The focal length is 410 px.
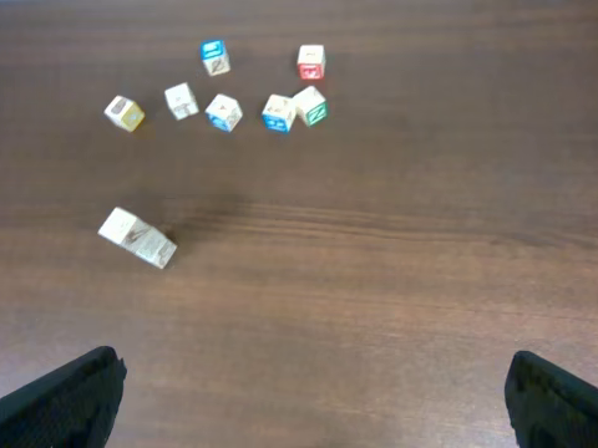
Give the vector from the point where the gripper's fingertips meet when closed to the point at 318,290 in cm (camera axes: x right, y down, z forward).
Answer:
(1.8, 3.7, 33.7)

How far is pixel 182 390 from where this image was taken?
41.4cm

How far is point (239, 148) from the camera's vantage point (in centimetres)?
52.2

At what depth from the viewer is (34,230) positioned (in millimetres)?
519

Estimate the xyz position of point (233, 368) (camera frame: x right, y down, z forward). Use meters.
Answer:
(-0.066, 0.148, 0.414)

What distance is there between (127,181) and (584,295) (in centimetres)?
53.9

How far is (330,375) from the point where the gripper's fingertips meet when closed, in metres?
0.33

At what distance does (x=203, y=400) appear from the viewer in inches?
16.00

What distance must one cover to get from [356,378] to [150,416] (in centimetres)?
21.0

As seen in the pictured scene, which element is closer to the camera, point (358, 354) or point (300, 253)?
point (358, 354)

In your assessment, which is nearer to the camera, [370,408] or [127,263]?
[370,408]

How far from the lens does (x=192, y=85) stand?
57.9 cm

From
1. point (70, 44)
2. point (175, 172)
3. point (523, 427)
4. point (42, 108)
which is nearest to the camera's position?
point (523, 427)

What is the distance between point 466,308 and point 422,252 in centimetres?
7.2

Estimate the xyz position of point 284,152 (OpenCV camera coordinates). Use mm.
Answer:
(-17, -90, 509)

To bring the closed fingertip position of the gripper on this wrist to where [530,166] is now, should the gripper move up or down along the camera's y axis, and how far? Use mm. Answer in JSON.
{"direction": "up", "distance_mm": 101}

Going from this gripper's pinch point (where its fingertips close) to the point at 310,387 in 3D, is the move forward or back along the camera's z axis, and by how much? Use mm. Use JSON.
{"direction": "forward", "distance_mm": 300}

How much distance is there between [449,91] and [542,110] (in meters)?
0.11

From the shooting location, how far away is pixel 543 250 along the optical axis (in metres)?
0.41

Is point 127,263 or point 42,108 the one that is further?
point 42,108

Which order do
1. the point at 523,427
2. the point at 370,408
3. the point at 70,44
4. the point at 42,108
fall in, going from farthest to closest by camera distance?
the point at 70,44 → the point at 42,108 → the point at 370,408 → the point at 523,427

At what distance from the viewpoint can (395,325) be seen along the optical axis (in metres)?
0.41

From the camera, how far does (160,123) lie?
0.56 metres

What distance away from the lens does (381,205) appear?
46.0 cm

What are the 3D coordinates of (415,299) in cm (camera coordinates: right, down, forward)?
(12.0, 7.8, 41.3)

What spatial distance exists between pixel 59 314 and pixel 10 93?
0.38 metres

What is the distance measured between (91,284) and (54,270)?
5.7 centimetres
